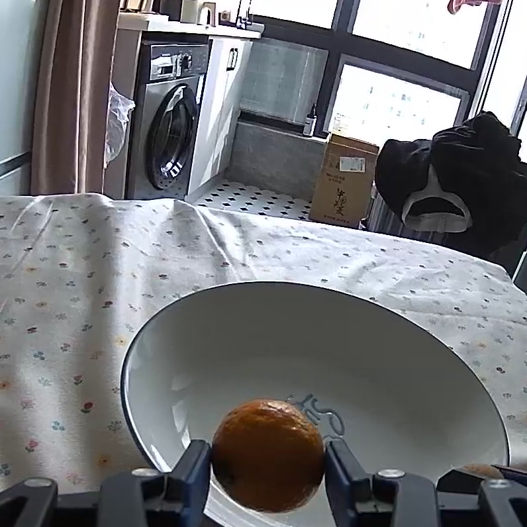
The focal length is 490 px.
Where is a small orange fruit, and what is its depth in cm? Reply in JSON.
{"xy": [266, 443], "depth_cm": 13.1}
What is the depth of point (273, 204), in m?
2.56
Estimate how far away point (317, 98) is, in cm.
258.8
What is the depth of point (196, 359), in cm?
27.7
